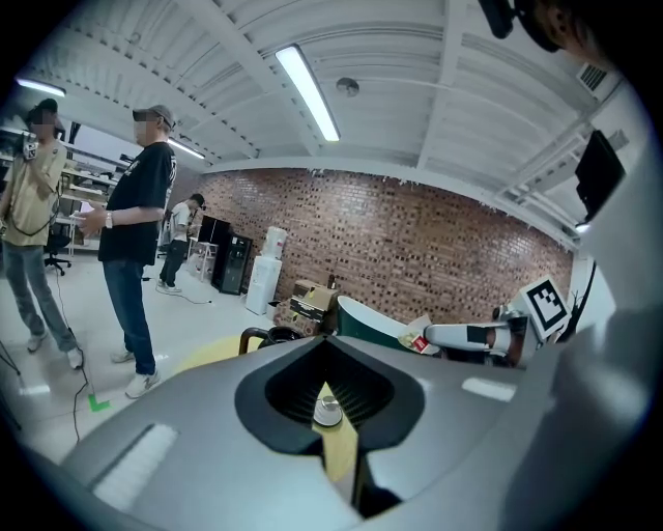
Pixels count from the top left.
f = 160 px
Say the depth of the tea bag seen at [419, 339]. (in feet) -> 0.6 ft
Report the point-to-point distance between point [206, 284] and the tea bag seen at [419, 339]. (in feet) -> 11.0 ft
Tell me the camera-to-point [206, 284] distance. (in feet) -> 8.1 ft
